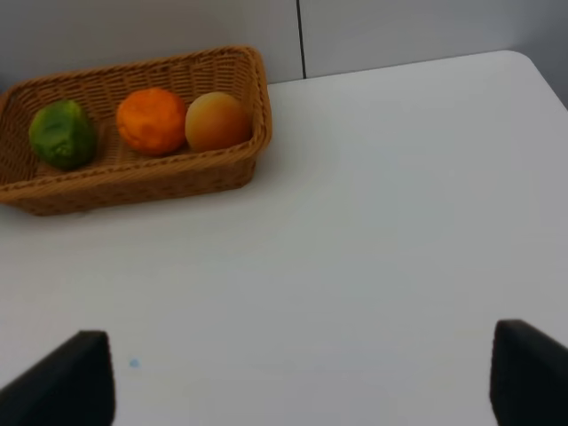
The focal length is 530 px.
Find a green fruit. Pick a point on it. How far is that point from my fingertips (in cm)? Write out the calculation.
Where the fingertips would meet: at (303, 354), depth ≈ 12.0 cm
Green fruit: at (62, 130), depth ≈ 54.6 cm
Forward = object depth - fingertip depth = 54.6 - 12.0 = 42.6 cm
Right of the fingertips ≈ -22.8 cm
Down from the fingertips ≈ -11.8 cm
Straight-line distance = sqrt(forward^2 + right^2 + down^2) = sqrt(42.6^2 + (-22.8)^2 + (-11.8)^2) = 49.7 cm
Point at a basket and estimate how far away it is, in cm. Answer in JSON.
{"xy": [122, 177], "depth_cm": 48.9}
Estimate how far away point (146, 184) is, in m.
0.520
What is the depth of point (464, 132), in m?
0.576
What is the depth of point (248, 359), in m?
0.421
